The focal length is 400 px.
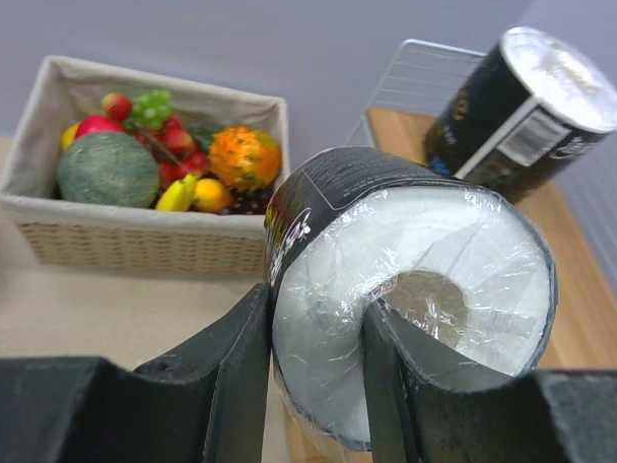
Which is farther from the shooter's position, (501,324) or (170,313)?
(170,313)

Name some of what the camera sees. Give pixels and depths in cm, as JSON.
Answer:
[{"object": "black paper towel roll", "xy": [403, 284], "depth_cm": 12.5}]

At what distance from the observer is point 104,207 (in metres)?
0.488

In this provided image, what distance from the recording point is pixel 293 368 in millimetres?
121

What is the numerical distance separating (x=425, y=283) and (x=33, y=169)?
0.572 metres

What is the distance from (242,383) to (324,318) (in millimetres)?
39

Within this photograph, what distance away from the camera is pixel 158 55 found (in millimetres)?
600

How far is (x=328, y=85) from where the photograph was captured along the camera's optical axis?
667 millimetres

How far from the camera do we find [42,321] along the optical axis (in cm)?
56.6

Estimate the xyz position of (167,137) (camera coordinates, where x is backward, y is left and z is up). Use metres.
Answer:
(-0.605, 0.210, 0.140)

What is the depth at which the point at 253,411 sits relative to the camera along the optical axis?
0.098 meters

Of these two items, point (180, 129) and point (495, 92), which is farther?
point (180, 129)

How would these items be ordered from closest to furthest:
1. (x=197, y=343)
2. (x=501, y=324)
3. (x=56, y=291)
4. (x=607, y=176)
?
(x=197, y=343) < (x=501, y=324) < (x=607, y=176) < (x=56, y=291)

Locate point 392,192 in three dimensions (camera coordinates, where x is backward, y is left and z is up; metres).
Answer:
(-0.115, -0.024, 0.011)

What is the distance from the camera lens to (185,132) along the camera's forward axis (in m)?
0.616

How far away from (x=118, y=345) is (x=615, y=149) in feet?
2.230

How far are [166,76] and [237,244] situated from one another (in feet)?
0.937

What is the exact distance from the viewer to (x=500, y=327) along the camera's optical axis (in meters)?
0.129
